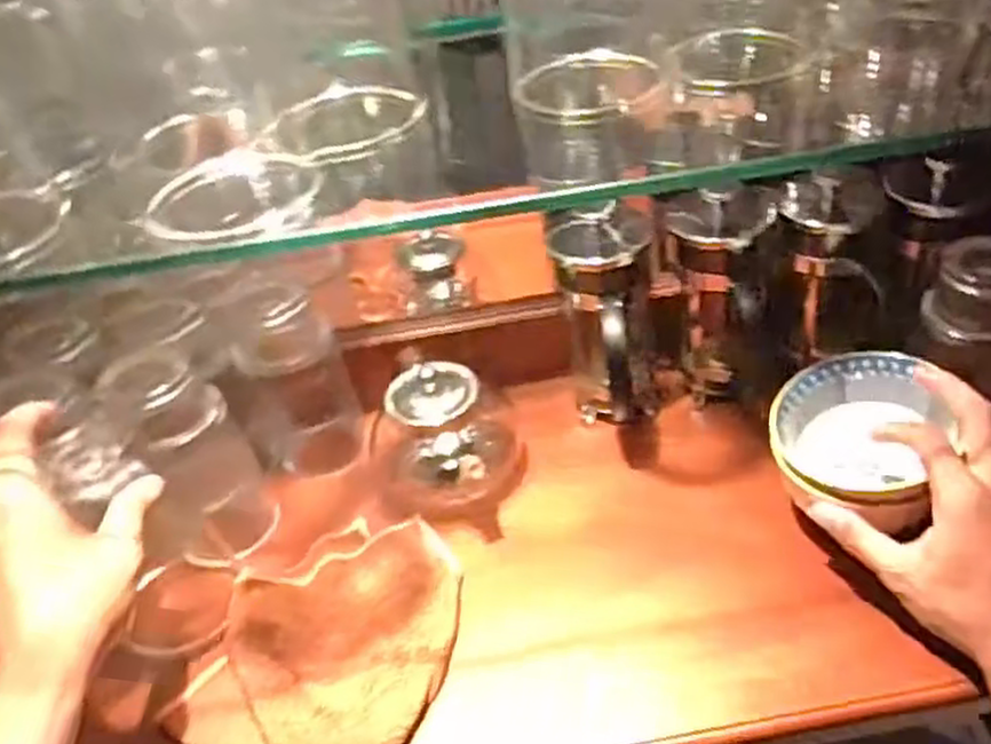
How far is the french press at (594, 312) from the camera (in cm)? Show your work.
Edge pixels: (593, 210), (635, 422)
Real size ≈ 15.5 cm
Size in pixels = √((635 − 593)² + (422 − 210)²) = 216 px
Focal length ≈ 850 px
Distance = focal length × real size ÷ size in pixels = 850 × 15.5 ÷ 216 = 61.0 cm
